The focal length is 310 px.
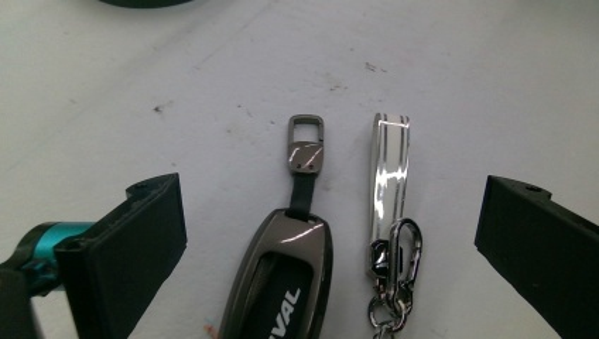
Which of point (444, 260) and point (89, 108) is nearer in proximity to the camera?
point (444, 260)

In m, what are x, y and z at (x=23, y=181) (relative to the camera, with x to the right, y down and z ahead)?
(-0.155, 0.007, 0.171)

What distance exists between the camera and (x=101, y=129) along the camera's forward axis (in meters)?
0.188

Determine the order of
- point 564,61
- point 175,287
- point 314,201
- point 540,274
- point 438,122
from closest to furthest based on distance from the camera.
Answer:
point 540,274, point 175,287, point 314,201, point 438,122, point 564,61

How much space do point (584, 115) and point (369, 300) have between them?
19.0 centimetres

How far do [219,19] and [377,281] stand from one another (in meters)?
0.219

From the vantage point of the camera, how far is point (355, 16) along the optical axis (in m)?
0.243

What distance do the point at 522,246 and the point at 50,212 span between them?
0.686ft

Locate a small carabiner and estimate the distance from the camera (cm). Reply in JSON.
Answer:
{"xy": [397, 257], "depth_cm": 14.4}

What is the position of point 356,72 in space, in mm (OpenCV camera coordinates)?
(40, -68, 214)

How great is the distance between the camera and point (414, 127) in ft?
0.631

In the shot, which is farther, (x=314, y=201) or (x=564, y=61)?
(x=564, y=61)

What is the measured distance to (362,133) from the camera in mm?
190

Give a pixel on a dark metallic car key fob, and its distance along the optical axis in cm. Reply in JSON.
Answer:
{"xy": [283, 281], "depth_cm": 13.3}

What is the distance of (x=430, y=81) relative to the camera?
0.211 m

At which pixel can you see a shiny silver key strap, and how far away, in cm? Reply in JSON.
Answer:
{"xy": [389, 175], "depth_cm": 16.3}

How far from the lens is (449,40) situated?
0.758ft

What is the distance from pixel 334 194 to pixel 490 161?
97mm

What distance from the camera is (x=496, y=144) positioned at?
0.188 m

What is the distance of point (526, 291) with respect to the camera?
7.8 centimetres
